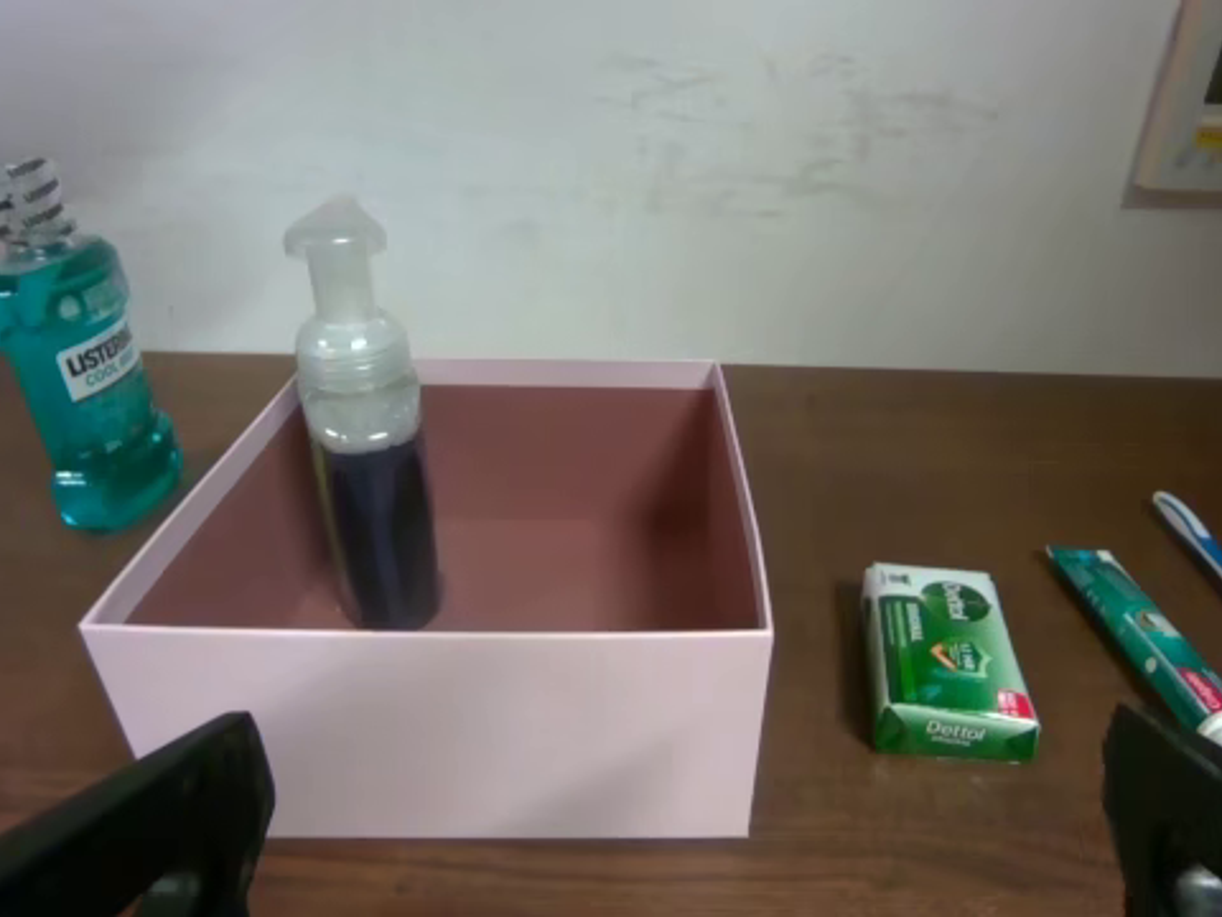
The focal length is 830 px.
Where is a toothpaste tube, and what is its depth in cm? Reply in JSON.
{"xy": [1162, 653], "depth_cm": 33.5}
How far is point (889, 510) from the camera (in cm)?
45.9
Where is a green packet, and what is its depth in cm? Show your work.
Pixel: (945, 678)
Edges: (871, 662), (1017, 662)
Size in the image = 1017 - 871 = 146 px
Real size ≈ 5.5 cm
Depth = focal length × real size / size in the image = 830 × 5.5 / 146 = 31.3 cm
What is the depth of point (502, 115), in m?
0.542
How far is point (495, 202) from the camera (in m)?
0.571
